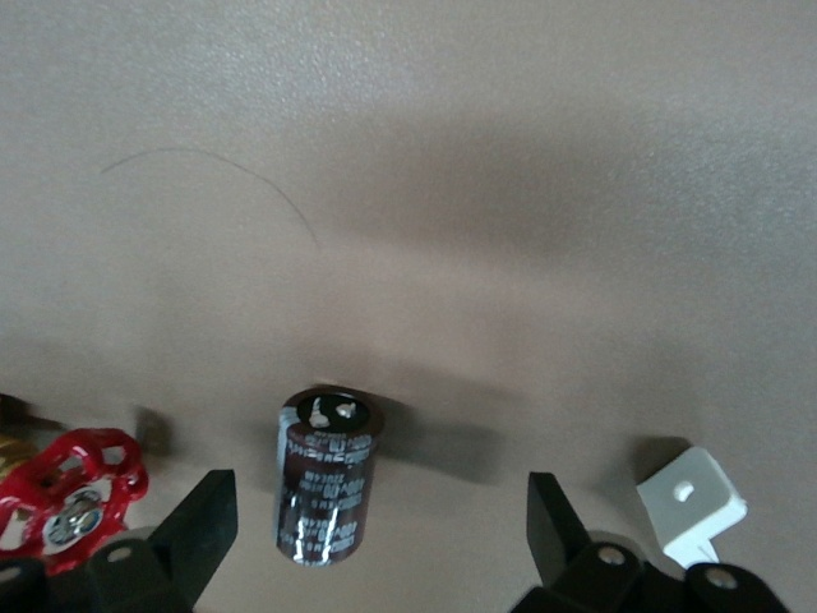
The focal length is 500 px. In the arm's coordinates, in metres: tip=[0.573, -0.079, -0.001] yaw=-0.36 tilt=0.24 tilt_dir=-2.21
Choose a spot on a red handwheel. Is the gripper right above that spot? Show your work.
Red handwheel: at (72, 492)
Going straight down, the gripper lands at: (383, 486)
Gap right in the image ≈ -0.086 m
Gap up in the image ≈ 0.020 m
Image right, in the arm's axes = (cos(yaw), sin(yaw)) = (cos(-0.36), sin(-0.36)) = (0.936, -0.352)
Image up, in the arm's axes = (-sin(yaw), cos(yaw)) = (0.352, 0.936)
Move = gap right × image right + gap up × image up = -0.086 × (0.936, -0.352) + 0.020 × (0.352, 0.936) = (-0.073, 0.049) m
Goal = tip + move = (0.573, -0.079) + (-0.073, 0.049) = (0.500, -0.030) m
Distance to move = √((-0.073)² + 0.049²) = 0.088 m
Lined up (within 0.02 m)? 0.088 ≥ 0.02, so no
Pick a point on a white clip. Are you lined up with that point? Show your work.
White clip: at (693, 503)
Going straight down, the gripper lands at: (383, 486)
Gap right in the image ≈ 0.091 m
Gap up in the image ≈ 0.013 m (as if seen from straight overhead; perspective puts the point's pixel below the landing spot)
Image right, in the arm's axes = (cos(yaw), sin(yaw)) = (cos(-0.36), sin(-0.36)) = (0.936, -0.352)
Image up, in the arm's axes = (-sin(yaw), cos(yaw)) = (0.352, 0.936)
Move = gap right × image right + gap up × image up = 0.091 × (0.936, -0.352) + 0.013 × (0.352, 0.936) = (0.090, -0.020) m
Goal = tip + move = (0.573, -0.079) + (0.090, -0.020) = (0.663, -0.099) m
Distance to move = √(0.090² + (-0.020)²) = 0.092 m
Lined up (within 0.02 m)? 0.092 ≥ 0.02, so no
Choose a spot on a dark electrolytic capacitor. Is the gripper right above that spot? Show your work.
Dark electrolytic capacitor: at (329, 424)
Going straight down, the gripper lands at: (383, 486)
Gap right in the image ≈ -0.012 m
Gap up in the image ≈ 0.037 m
Image right, in the arm's axes = (cos(yaw), sin(yaw)) = (cos(-0.36), sin(-0.36)) = (0.936, -0.352)
Image up, in the arm's axes = (-sin(yaw), cos(yaw)) = (0.352, 0.936)
Move = gap right × image right + gap up × image up = -0.012 × (0.936, -0.352) + 0.037 × (0.352, 0.936) = (0.002, 0.039) m
Goal = tip + move = (0.573, -0.079) + (0.002, 0.039) = (0.575, -0.040) m
Distance to move = √(0.002² + 0.039²) = 0.039 m
Lined up (within 0.02 m)? 0.039 ≥ 0.02, so no
